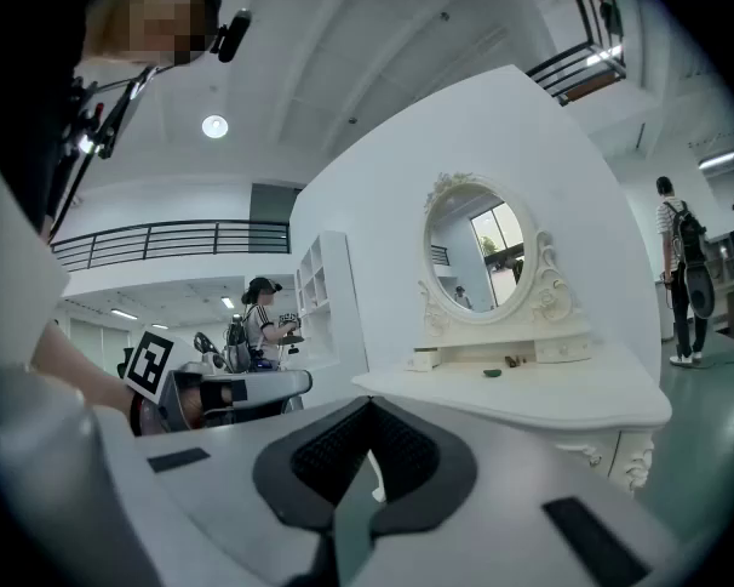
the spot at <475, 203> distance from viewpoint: 69.1 centimetres.
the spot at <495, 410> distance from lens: 27.8 centimetres.
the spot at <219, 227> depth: 286.5 centimetres.
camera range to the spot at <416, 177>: 94.1 centimetres.
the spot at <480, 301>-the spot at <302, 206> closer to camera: The spot at <480, 301>.
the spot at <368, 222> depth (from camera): 134.0 centimetres.
